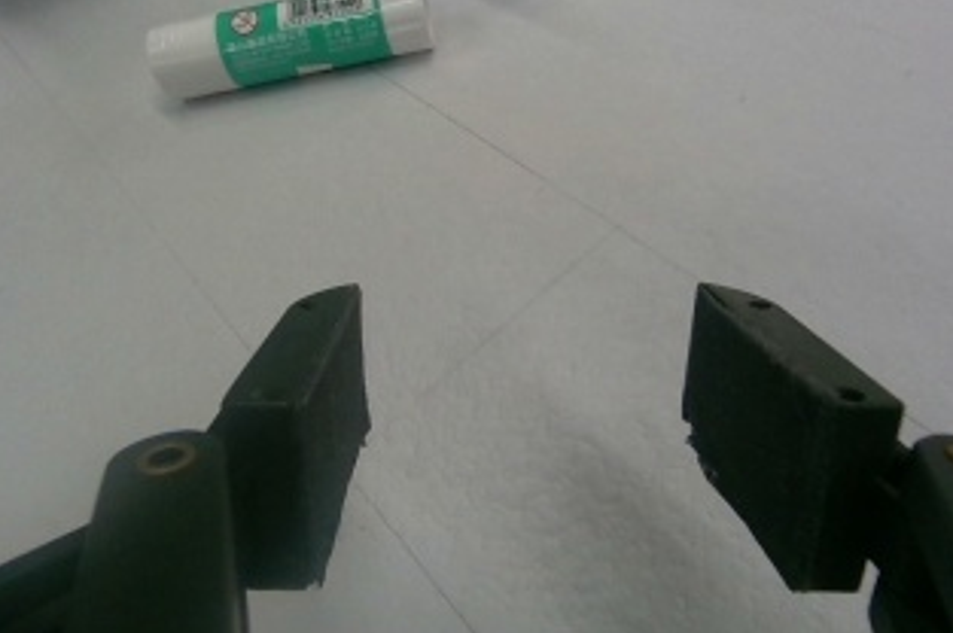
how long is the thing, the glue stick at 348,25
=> about 96 mm
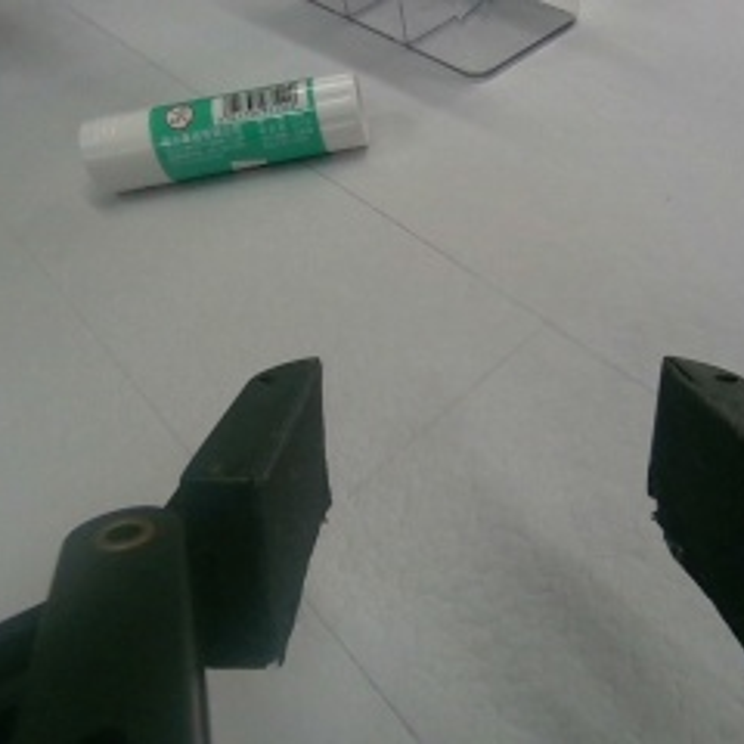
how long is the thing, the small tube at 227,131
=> about 95 mm
